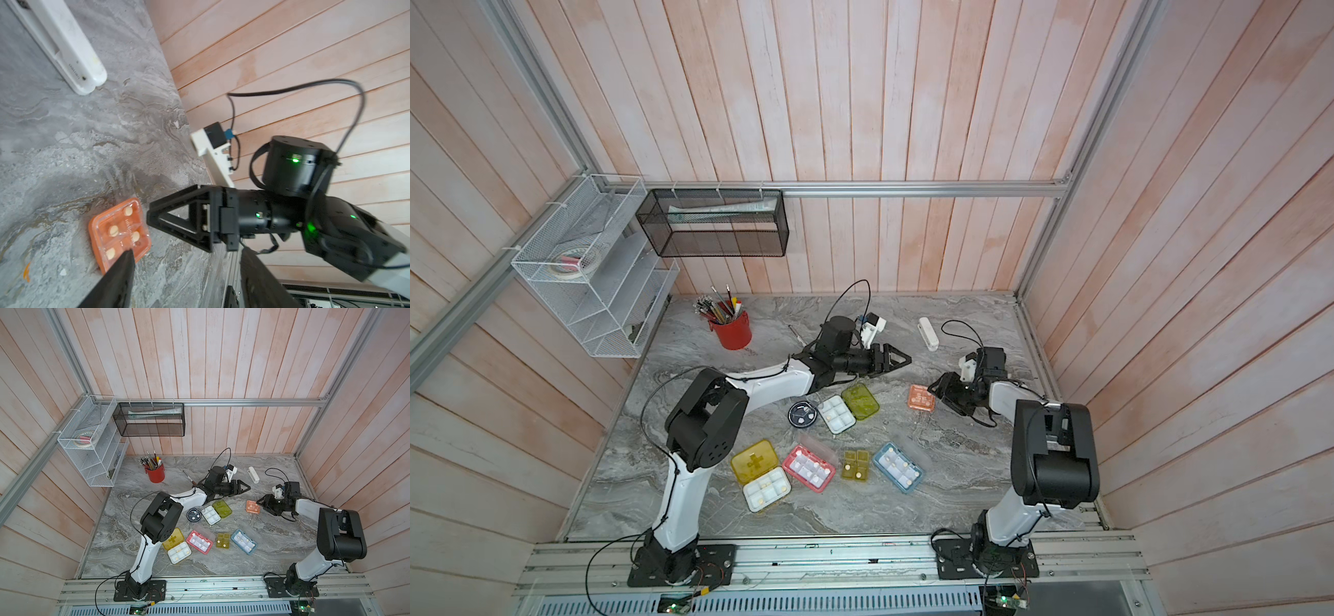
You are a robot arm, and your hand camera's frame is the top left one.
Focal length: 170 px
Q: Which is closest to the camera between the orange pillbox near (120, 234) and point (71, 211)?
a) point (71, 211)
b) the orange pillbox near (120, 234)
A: a)
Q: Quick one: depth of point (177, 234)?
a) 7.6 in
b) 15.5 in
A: a)
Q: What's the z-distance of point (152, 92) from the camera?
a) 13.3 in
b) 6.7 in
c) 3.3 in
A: a)
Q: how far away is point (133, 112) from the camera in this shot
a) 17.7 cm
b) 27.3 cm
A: b)
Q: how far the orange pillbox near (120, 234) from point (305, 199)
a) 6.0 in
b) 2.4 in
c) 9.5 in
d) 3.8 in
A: c)
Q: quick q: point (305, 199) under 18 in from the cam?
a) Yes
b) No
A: a)
